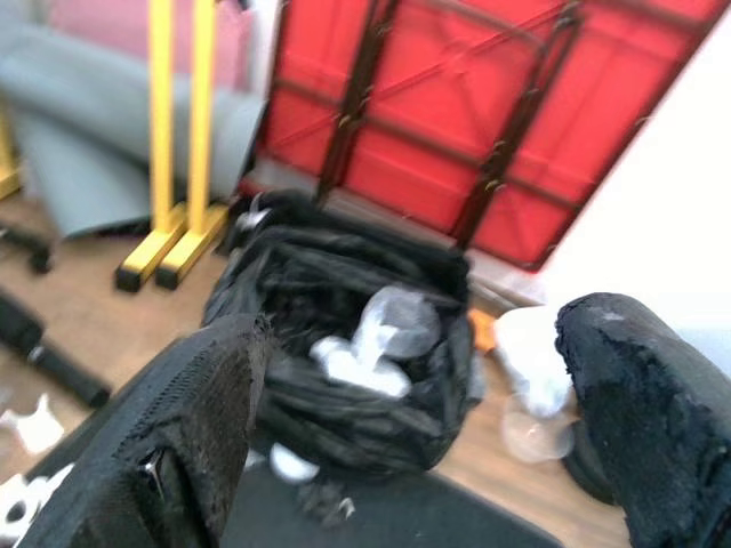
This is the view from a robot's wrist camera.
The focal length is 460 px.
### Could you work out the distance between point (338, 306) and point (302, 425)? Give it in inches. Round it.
about 11 inches

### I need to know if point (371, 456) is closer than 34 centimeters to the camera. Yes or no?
no

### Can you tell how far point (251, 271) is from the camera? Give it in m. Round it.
about 0.87 meters

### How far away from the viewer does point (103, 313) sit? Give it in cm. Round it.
about 103 centimeters

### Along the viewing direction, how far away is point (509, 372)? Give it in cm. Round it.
about 118 centimeters

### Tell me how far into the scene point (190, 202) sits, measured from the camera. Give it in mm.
about 1154 millimeters

